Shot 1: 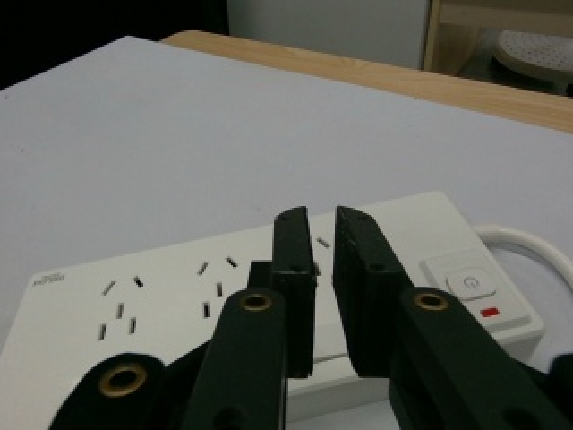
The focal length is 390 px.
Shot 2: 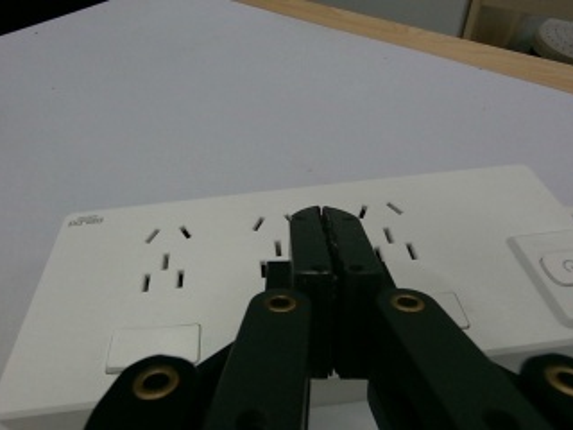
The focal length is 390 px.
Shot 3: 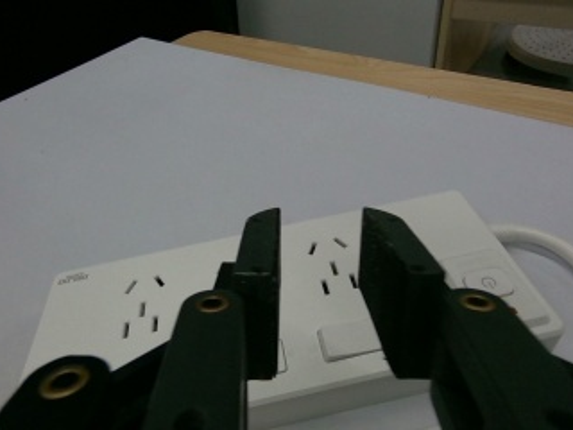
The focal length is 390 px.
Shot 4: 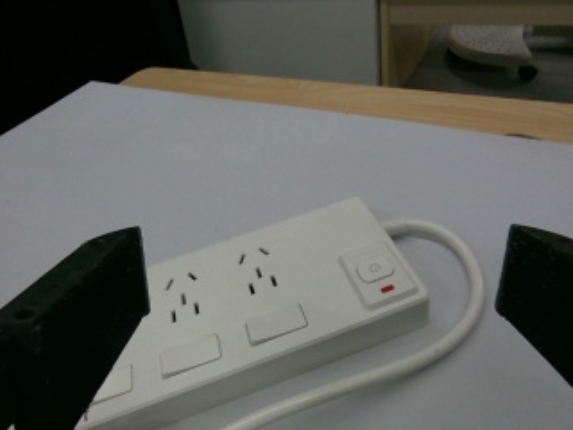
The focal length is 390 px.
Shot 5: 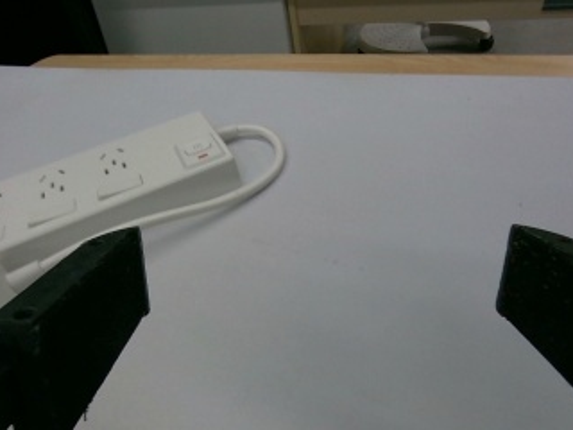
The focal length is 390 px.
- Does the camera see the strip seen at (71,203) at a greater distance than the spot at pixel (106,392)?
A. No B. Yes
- B. Yes
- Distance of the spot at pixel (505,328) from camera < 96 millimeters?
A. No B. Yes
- A. No
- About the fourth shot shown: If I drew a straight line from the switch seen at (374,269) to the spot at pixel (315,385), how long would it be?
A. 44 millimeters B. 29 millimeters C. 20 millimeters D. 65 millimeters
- D. 65 millimeters
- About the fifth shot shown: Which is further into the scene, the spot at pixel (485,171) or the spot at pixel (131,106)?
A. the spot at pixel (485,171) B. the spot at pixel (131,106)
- B. the spot at pixel (131,106)
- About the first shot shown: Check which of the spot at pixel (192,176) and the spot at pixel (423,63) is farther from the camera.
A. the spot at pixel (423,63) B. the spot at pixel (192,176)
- A. the spot at pixel (423,63)
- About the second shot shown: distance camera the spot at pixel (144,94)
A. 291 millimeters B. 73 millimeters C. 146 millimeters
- A. 291 millimeters
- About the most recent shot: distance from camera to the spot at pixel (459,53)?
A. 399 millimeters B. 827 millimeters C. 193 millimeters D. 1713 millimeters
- D. 1713 millimeters
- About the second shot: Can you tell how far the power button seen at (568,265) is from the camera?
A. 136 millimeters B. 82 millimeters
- A. 136 millimeters
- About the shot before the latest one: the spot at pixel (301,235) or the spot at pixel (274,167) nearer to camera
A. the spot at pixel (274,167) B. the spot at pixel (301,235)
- B. the spot at pixel (301,235)
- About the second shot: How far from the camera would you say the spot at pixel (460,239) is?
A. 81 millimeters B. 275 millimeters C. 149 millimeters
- C. 149 millimeters
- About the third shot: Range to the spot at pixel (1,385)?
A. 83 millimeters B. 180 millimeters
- B. 180 millimeters
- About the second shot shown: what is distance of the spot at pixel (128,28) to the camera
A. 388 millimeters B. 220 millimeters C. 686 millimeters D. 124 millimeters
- A. 388 millimeters
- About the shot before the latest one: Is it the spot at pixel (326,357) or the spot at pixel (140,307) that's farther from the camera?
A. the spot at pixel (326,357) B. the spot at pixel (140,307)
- A. the spot at pixel (326,357)
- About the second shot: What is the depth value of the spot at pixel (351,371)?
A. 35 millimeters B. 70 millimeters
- B. 70 millimeters
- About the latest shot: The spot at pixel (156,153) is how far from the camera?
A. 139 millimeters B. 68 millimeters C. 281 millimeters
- C. 281 millimeters
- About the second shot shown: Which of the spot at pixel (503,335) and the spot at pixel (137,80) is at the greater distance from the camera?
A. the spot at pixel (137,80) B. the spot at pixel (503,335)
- A. the spot at pixel (137,80)
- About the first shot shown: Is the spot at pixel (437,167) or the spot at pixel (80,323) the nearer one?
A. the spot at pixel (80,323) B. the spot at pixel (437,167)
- A. the spot at pixel (80,323)
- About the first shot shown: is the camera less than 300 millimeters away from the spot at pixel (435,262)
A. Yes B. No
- A. Yes
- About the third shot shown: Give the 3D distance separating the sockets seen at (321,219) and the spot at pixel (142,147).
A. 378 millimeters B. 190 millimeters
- B. 190 millimeters
